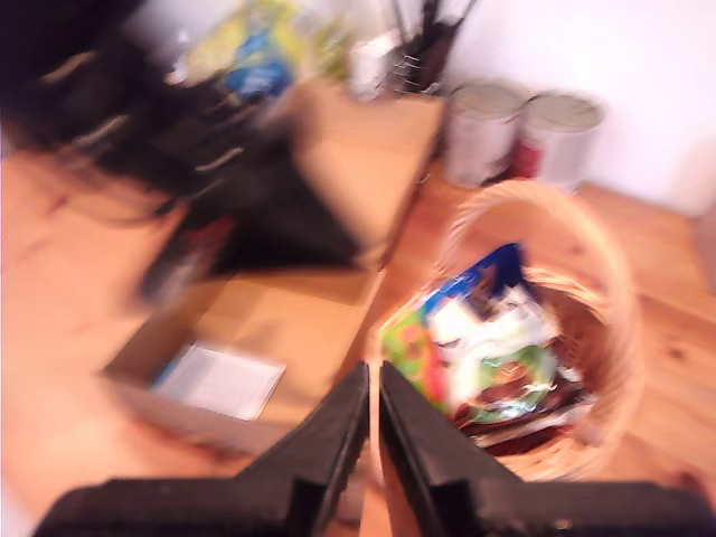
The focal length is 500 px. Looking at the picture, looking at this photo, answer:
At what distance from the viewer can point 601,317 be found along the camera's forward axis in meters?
0.421

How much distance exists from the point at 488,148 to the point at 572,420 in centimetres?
43.9

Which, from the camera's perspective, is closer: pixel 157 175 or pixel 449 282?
pixel 157 175

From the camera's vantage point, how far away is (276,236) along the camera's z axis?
0.779 feet

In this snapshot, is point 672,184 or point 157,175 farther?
point 672,184

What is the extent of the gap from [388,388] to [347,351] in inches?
14.19

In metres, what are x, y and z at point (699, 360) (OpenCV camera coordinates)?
(0.343, 0.092, 0.522)

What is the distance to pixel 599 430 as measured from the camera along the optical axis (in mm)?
324

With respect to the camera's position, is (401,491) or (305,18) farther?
(305,18)

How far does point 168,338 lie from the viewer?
52.5 cm

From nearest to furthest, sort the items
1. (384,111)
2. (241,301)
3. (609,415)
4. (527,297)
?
(609,415), (527,297), (241,301), (384,111)

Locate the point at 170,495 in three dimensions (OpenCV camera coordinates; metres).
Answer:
(-0.021, 0.024, 0.055)

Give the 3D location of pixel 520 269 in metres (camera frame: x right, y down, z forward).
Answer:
(0.126, -0.002, 0.412)

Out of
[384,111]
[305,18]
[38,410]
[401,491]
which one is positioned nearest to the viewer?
[401,491]

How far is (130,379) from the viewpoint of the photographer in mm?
480

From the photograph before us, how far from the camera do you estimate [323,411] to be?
10.1cm

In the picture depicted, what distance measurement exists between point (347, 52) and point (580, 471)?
2.133 ft

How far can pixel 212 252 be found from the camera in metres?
0.222

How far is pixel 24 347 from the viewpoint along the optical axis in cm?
55.0

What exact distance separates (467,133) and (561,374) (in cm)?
41.4

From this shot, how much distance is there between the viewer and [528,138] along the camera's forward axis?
2.186 ft

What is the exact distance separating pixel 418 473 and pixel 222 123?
19.3cm

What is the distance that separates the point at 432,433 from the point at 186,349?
0.497 metres
